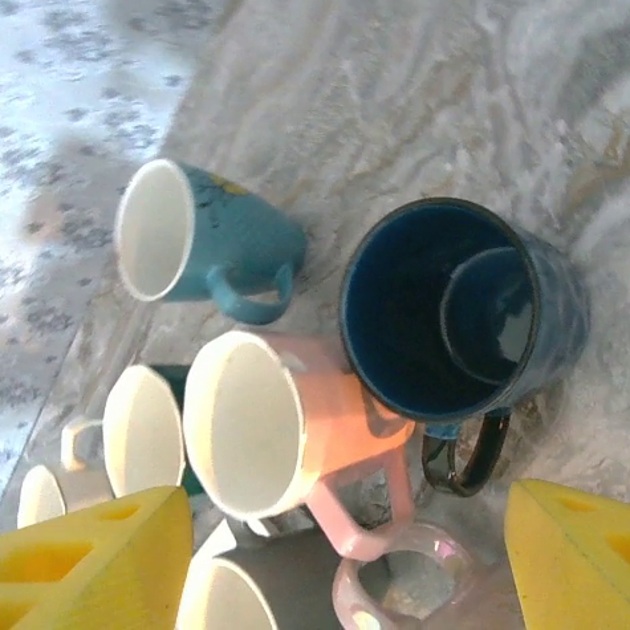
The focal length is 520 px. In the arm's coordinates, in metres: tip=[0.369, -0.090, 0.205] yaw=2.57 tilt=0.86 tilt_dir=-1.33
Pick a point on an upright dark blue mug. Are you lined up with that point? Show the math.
Upright dark blue mug: at (460, 307)
Going straight down, the gripper lands at: (613, 416)
Gap right in the image ≈ -0.070 m
Gap up in the image ≈ 0.057 m
Image right, in the arm's axes = (cos(yaw), sin(yaw)) = (cos(2.57), sin(2.57)) = (-0.841, 0.541)
Image up, in the arm's axes = (-sin(yaw), cos(yaw)) = (-0.541, -0.841)
Move = gap right × image right + gap up × image up = -0.070 × (-0.841, 0.541) + 0.057 × (-0.541, -0.841) = (0.028, -0.086) m
New position = tip + move = (0.369, -0.090) + (0.028, -0.086) = (0.397, -0.176) m
Length of the move = √(0.028² + (-0.086)²) = 0.090 m
Lined up (within 0.02 m)? 0.090 ≥ 0.02, so no
